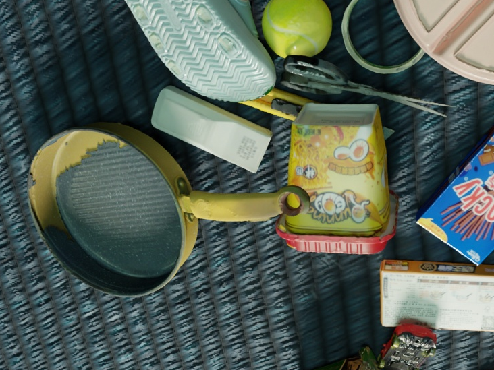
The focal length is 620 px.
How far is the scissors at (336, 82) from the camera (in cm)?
59.2
